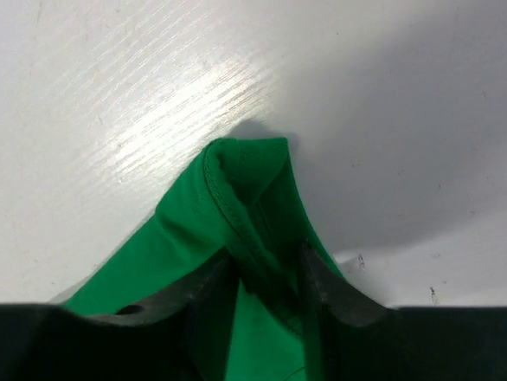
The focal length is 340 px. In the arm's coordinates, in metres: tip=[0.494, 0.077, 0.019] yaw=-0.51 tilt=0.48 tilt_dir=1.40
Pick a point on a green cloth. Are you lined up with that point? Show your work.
Green cloth: pixel (235, 201)
Going straight down, the gripper lands at: (268, 248)
Offset right in the image ≈ -0.010 m
Offset up in the image ≈ 0.026 m
Image right, in the arm's axes = (cos(yaw), sin(yaw)) = (cos(-0.51), sin(-0.51)) = (0.873, -0.488)
Image up, in the arm's axes = (-sin(yaw), cos(yaw)) = (0.488, 0.873)
Move = offset right × image right + offset up × image up = -0.010 × (0.873, -0.488) + 0.026 × (0.488, 0.873) = (0.004, 0.028) m
Target = tip + move = (0.494, 0.077) + (0.004, 0.028) = (0.498, 0.105) m
Length of the move = √(0.004² + 0.028²) = 0.028 m
Lined up (within 0.02 m)? 0.028 ≥ 0.02, so no
